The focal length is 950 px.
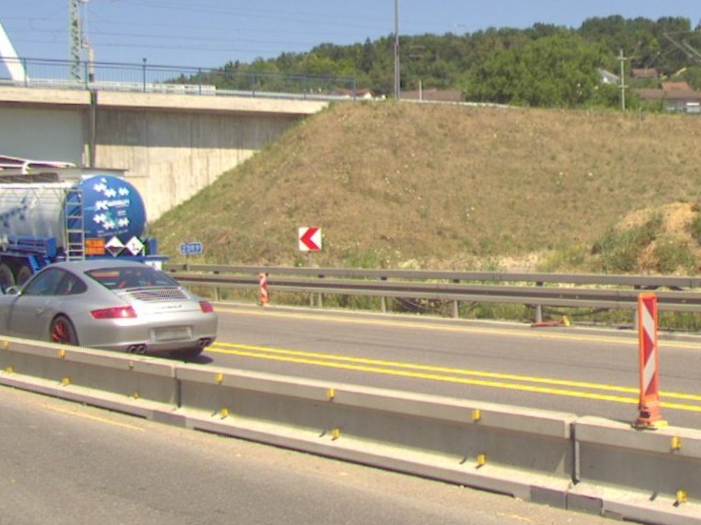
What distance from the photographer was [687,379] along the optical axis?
32.4 ft

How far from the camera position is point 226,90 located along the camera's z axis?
4574cm

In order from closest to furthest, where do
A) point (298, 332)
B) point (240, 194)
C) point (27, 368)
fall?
point (27, 368), point (298, 332), point (240, 194)

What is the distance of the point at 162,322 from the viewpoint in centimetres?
1106

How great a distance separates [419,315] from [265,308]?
10.8 ft

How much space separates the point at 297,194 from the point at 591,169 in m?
14.1

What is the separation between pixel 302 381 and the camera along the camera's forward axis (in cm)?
1068

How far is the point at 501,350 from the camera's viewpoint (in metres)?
13.3

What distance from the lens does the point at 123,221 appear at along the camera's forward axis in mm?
20533

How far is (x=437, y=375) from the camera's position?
10.9m

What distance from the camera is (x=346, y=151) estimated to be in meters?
40.5

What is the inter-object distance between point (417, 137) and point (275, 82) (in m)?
8.01

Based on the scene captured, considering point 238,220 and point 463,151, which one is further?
point 463,151

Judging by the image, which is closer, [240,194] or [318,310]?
[318,310]

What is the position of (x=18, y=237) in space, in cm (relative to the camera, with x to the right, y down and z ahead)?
(-742, -57, 2268)

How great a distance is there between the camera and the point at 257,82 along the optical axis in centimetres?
4595

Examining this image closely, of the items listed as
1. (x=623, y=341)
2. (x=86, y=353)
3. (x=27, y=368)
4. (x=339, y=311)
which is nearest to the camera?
(x=86, y=353)

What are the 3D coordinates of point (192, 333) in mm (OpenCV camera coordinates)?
(-1760, 770, 11131)

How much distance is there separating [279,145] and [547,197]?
41.2ft

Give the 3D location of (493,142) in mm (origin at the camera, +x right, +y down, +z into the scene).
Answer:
(6679, -5395, 43524)

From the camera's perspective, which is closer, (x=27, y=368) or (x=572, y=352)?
(x=27, y=368)

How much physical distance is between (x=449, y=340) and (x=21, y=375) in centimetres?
661

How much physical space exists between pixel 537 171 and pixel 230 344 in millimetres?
31596
